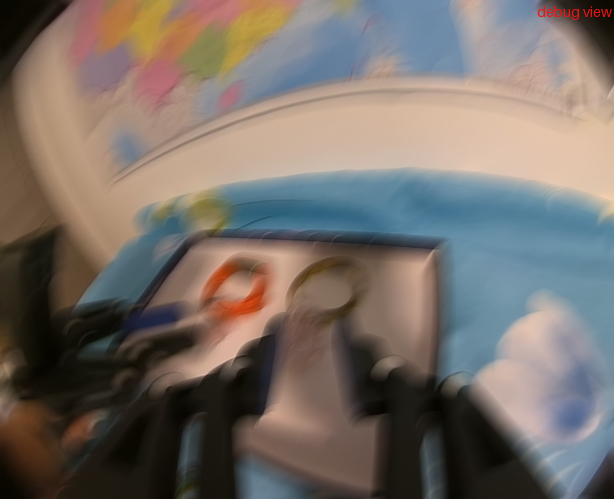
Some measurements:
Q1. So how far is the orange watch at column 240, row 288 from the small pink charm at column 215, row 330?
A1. Approximately 5.3 cm

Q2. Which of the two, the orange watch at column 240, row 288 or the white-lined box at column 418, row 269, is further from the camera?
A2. The orange watch

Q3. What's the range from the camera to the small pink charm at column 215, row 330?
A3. Approximately 20.5 cm

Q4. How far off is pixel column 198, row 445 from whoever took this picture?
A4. Approximately 4.1 cm

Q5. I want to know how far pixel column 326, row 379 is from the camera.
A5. Approximately 15.3 cm

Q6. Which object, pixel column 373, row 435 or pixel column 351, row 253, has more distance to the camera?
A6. Pixel column 351, row 253

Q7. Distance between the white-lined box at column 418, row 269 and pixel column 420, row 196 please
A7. Approximately 9.2 cm

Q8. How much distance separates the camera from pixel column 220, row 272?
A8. Approximately 24.3 cm

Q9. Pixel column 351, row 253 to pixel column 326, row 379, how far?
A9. Approximately 11.3 cm

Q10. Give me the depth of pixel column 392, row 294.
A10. Approximately 18.7 cm

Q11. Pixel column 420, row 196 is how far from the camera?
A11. Approximately 23.1 cm

